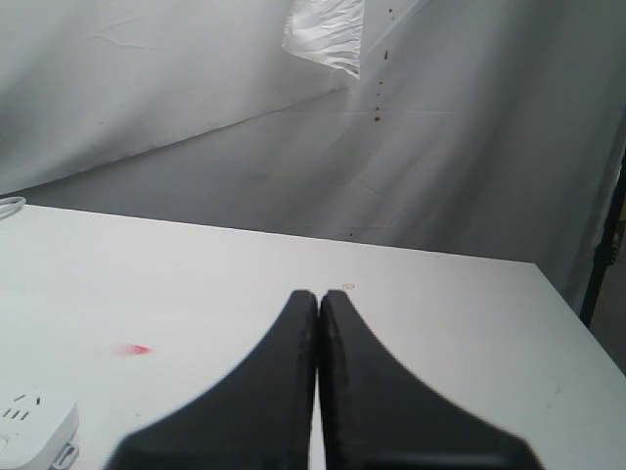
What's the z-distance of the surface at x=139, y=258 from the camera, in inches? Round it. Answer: ~23 inches.
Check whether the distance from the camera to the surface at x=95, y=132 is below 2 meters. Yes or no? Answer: Yes.
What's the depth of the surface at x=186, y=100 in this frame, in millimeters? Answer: ~902 millimeters.
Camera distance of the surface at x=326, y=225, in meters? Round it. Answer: ~1.01 meters.
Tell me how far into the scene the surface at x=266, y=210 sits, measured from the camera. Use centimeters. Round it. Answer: ~100 centimeters.
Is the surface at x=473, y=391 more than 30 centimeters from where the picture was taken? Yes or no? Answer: Yes.
